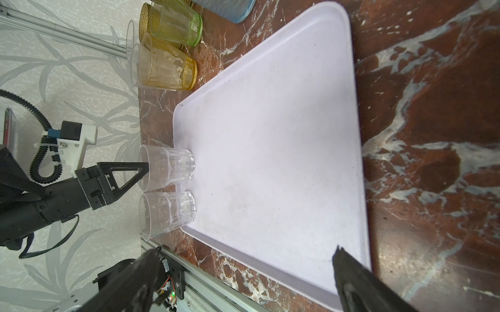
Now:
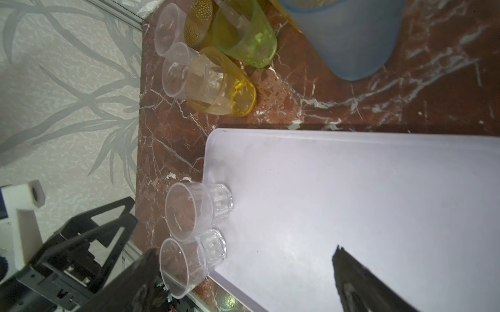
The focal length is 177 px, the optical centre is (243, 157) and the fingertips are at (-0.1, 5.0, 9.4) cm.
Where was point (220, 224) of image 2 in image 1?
[188, 183]
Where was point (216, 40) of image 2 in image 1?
[151, 30]
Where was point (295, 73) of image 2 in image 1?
[214, 36]
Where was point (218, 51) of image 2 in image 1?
[152, 36]
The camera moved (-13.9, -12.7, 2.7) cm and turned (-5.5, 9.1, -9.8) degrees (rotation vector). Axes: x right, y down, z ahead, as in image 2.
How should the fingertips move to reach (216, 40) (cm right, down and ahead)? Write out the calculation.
Match in image 1: (151, 30)
Lens distortion: small
Without the rotation = (151, 30) rotated by (5.5, -9.1, 9.8) degrees = (132, -32)
Disparity in x = 132 - 216 = -84 px
Pixels from centre = 132 - 243 = -111 px
Depth = (focal length · move right - pixels from centre · move ahead) / disparity = (177 · (-13.9) - (-111) · 2.7) / (-84) = (-2460.3 - (-299.7)) / (-84) = -2160.6 / (-84) = 25.7 cm
Right of the camera ≈ -4.0 cm
Down from the camera ≈ -16.0 cm
From the fingertips = (right, down, depth) - fingertips = (-4.0, -16.0, 25.7) - (-0.1, 5.0, 9.4) = (-3.9, -21.0, 16.3) cm
Between the fingers? no
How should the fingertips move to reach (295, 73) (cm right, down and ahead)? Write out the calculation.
Match in image 1: (214, 36)
Lens distortion: small
Without the rotation = (214, 36) rotated by (5.5, -9.1, 9.8) degrees = (206, -1)
Disparity in x = 206 - 295 = -89 px
Pixels from centre = 206 - 243 = -37 px
Depth = (focal length · move right - pixels from centre · move ahead) / disparity = (177 · (-13.9) - (-37) · 2.7) / (-89) = (-2460.3 - (-99.9)) / (-89) = -2360.4 / (-89) = 26.5 cm
Right of the camera ≈ 7.8 cm
Down from the camera ≈ -11.8 cm
From the fingertips = (right, down, depth) - fingertips = (7.8, -11.8, 26.5) - (-0.1, 5.0, 9.4) = (7.9, -16.8, 17.1) cm
Between the fingers? no
